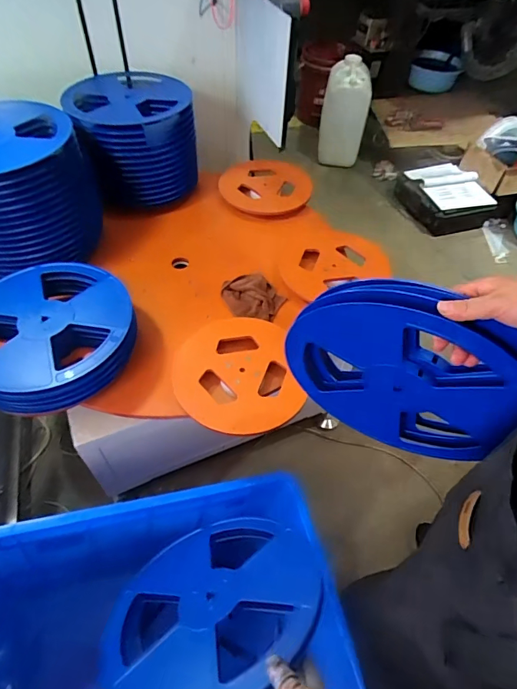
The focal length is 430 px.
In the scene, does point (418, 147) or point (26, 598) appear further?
point (418, 147)

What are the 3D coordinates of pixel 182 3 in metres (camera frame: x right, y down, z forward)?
(-0.212, -0.946, 1.185)

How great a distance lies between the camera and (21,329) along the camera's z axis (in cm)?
81.8

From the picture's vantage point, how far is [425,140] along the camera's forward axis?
2276mm

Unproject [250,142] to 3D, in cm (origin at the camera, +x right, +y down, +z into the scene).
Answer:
(-2.8, -71.8, 152.2)

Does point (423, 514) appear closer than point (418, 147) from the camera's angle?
Yes

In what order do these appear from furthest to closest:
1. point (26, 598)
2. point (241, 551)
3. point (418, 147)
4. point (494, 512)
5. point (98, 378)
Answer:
point (418, 147) > point (26, 598) > point (98, 378) > point (241, 551) > point (494, 512)

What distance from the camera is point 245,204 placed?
122.8 cm

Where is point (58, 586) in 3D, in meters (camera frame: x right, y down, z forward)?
(-0.463, 0.560, 0.987)

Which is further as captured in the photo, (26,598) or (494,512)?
(26,598)

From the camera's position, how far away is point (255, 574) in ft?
2.10

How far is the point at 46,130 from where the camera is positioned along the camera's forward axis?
3.363ft

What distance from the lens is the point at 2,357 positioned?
2.545 ft

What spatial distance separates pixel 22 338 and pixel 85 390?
15.4cm

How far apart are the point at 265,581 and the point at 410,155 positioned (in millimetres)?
2309

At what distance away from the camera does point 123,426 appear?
0.91m

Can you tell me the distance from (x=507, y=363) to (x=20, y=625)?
1.07 metres

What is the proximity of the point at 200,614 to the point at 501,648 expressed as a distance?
411mm

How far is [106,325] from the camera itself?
2.763 ft

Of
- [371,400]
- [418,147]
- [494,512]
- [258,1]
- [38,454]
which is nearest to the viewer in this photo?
[494,512]

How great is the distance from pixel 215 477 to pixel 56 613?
1.603 ft

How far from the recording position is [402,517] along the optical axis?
117.8cm

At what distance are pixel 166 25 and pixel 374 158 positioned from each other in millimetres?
1498
